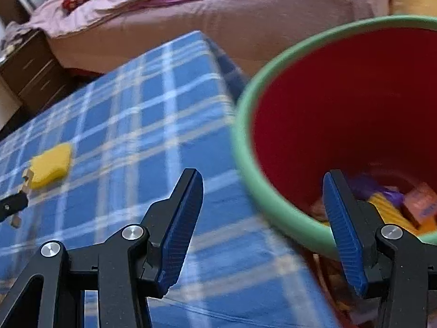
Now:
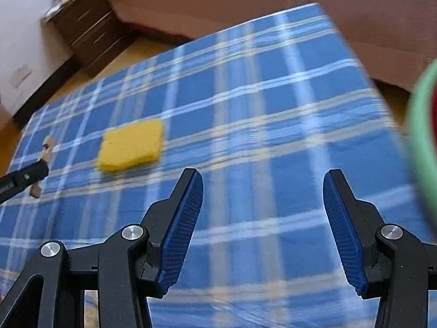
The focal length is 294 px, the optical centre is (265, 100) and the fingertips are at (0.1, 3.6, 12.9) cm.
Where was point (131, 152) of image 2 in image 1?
[47, 170]
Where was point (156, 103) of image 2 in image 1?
[70, 131]
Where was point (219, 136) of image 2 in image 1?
[108, 149]
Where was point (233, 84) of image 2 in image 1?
[123, 108]
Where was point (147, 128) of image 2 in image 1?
[60, 151]
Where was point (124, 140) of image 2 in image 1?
[44, 162]
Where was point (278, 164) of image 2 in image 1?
[143, 165]
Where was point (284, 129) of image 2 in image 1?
[152, 137]
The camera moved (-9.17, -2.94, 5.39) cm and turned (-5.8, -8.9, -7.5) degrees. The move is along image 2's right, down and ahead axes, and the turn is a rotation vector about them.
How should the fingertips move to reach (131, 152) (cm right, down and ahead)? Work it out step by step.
In image 1: (47, 170)
Lens distortion: too large to triangulate
Depth ≈ 26.9 cm
Right of the camera ≈ -13.4 cm
Down from the camera ≈ 5.2 cm
From the fingertips = (right, down, depth) − fingertips = (-13.4, 5.2, 26.9) − (0.1, 3.6, 12.9) = (-13.5, 1.6, 14.0) cm
Between the fingers? no
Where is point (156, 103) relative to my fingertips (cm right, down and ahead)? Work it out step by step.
In image 1: (70, 131)
Lens distortion: too large to triangulate
Depth ≈ 34.1 cm
Right of the camera ≈ -13.3 cm
Down from the camera ≈ 0.4 cm
From the fingertips = (right, down, depth) − fingertips = (-13.3, 0.4, 34.1) − (0.1, 3.6, 12.9) = (-13.4, -3.2, 21.2) cm
Between the fingers? no
